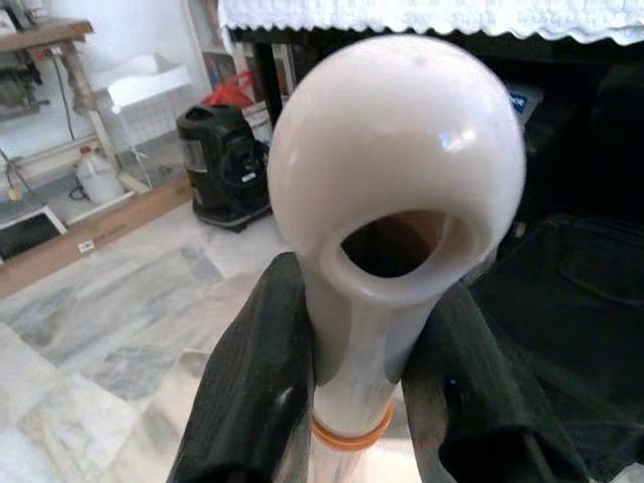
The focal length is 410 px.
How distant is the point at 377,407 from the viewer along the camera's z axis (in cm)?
9.3

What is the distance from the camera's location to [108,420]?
0.96 meters

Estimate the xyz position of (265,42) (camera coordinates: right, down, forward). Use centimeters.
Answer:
(-18.9, -64.8, 128.9)

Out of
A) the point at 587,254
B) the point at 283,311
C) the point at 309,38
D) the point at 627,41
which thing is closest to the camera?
the point at 283,311

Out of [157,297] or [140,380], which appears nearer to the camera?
[140,380]

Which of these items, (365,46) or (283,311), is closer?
(365,46)

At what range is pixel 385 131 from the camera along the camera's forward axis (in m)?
0.05

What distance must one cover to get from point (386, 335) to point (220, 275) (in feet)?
4.22

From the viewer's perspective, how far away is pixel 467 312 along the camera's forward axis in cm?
6.8

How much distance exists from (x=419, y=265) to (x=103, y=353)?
4.080 feet

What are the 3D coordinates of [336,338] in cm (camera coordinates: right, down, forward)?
(0.2, 1.6, 6.9)

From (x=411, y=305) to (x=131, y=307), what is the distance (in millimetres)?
1323

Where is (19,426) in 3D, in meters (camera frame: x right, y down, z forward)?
(-0.731, 0.432, 0.977)

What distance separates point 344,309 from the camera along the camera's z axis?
0.210 ft

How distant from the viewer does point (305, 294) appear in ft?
0.25

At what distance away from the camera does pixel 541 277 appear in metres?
0.86

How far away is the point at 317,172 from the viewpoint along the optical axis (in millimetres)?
62

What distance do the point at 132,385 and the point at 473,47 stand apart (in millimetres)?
1139

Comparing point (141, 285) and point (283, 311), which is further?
point (141, 285)

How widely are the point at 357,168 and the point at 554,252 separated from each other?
1002 millimetres

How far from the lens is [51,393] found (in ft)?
3.38

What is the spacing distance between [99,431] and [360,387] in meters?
1.08

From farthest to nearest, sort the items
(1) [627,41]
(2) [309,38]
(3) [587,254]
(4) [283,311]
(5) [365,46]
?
1. (2) [309,38]
2. (3) [587,254]
3. (1) [627,41]
4. (4) [283,311]
5. (5) [365,46]
